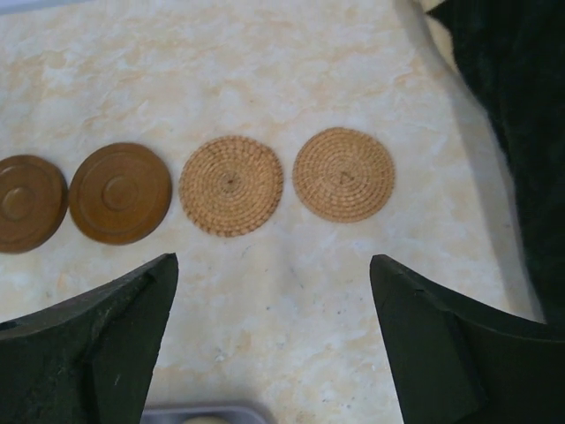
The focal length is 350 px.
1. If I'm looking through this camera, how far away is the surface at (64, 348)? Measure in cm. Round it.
7 centimetres
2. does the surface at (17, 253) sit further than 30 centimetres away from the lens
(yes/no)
yes
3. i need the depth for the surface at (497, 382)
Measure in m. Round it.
0.06 metres
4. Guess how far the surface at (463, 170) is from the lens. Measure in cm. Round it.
34 centimetres
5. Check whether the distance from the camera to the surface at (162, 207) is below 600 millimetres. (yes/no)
yes
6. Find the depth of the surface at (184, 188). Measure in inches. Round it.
14 inches
